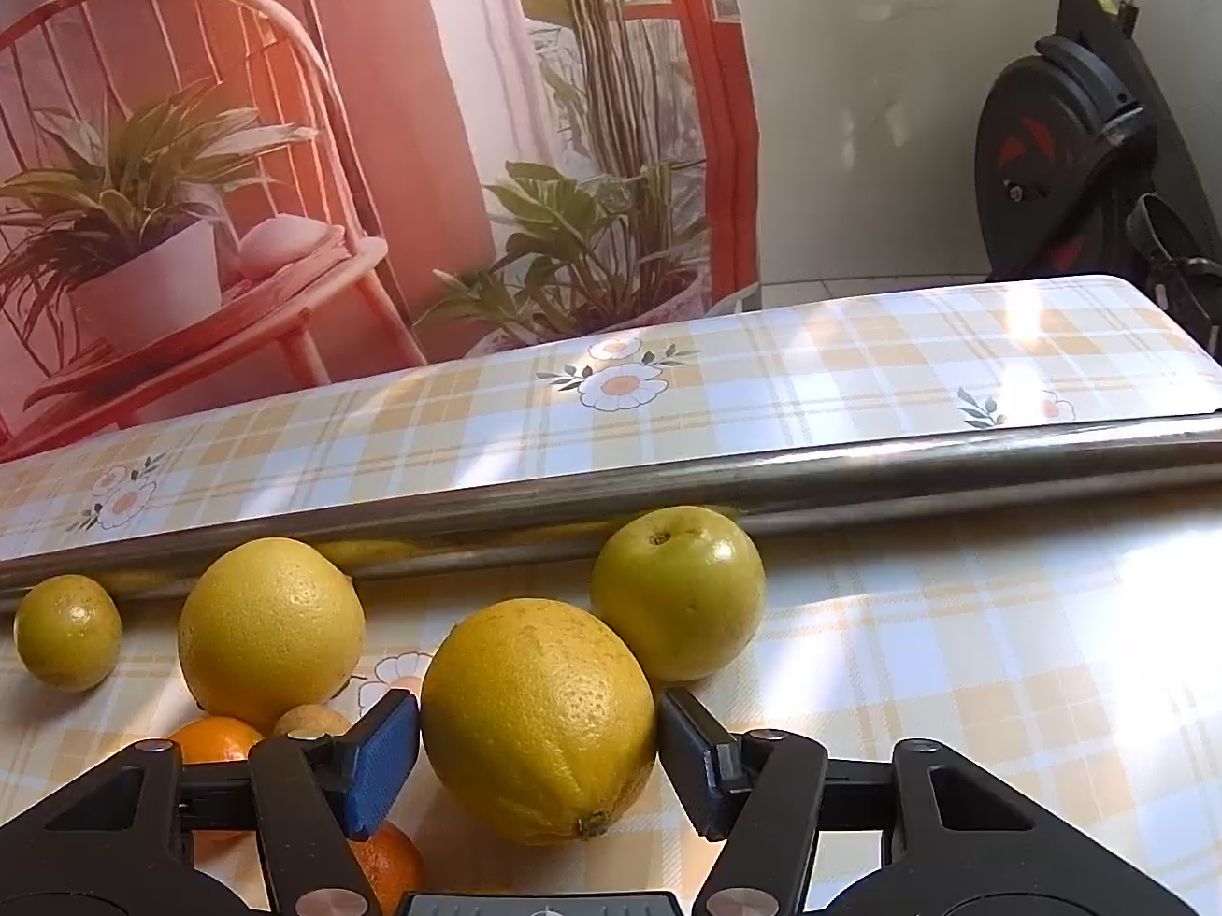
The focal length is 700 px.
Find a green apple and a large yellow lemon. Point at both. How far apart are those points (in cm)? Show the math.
Green apple: at (679, 592), depth ~ 16.8 cm
Large yellow lemon: at (537, 718), depth ~ 12.4 cm
Gap across the image ~ 4.0 cm
Depth gap = 16.8 - 12.4 = 4.4 cm
Total distance = sqrt(gap across the image**2 + depth gap**2) = sqrt(4.0**2 + 4.4**2) = 5.9 cm
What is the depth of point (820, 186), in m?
1.076
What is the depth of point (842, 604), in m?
0.196
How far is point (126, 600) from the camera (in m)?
0.255
